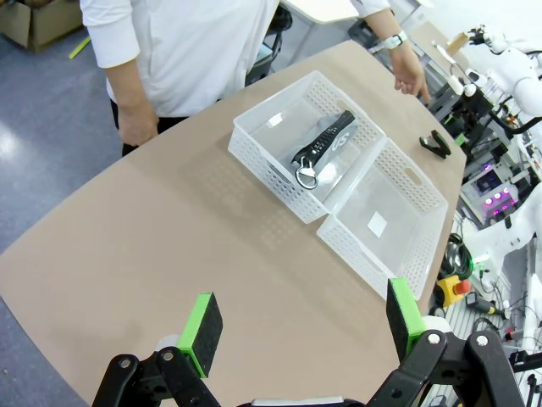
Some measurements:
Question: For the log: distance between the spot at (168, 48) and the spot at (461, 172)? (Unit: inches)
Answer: roughly 36.5 in

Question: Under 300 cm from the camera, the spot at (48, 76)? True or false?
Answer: true

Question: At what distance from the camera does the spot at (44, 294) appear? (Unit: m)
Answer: roughly 0.310 m

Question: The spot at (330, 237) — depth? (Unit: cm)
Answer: roughly 50.8 cm

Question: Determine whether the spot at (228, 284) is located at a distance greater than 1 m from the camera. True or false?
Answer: false

